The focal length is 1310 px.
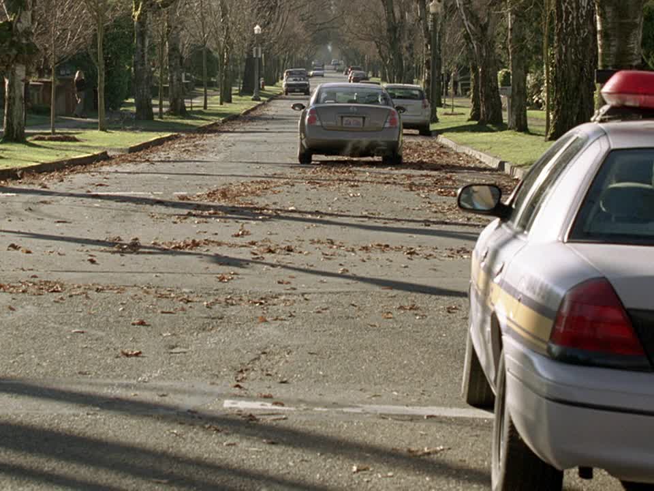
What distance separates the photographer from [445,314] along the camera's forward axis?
9228 millimetres

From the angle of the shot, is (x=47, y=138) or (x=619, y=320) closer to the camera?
(x=619, y=320)

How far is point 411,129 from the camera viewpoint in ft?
132

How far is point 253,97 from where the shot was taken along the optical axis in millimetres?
76038

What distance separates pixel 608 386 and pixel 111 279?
22.4 feet

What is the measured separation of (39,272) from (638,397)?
738cm

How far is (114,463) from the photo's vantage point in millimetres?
5441

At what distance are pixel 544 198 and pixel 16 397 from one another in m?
2.94

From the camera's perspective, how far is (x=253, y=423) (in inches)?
242

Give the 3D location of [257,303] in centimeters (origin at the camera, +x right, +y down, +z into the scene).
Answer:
(-51, 42, 949)

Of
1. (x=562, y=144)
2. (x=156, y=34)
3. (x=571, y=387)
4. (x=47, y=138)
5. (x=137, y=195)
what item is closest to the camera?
(x=571, y=387)

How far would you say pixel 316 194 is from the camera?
18002 mm

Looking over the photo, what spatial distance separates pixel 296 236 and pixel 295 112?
140 feet

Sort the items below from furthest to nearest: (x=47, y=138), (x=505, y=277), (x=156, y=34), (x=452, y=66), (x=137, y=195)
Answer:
(x=452, y=66) > (x=156, y=34) > (x=47, y=138) > (x=137, y=195) > (x=505, y=277)

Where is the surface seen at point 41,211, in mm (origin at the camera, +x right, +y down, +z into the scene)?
(-3271, -387, 15012)

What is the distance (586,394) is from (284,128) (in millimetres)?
37237

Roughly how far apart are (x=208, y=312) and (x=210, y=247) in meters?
3.35

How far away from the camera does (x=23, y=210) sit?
15061 mm

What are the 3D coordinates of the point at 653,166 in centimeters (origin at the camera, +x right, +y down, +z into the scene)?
(128, -31, 510)

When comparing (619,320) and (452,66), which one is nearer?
(619,320)

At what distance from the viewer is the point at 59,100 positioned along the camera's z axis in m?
46.5

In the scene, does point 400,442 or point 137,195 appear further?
point 137,195

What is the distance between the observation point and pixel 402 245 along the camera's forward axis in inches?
511
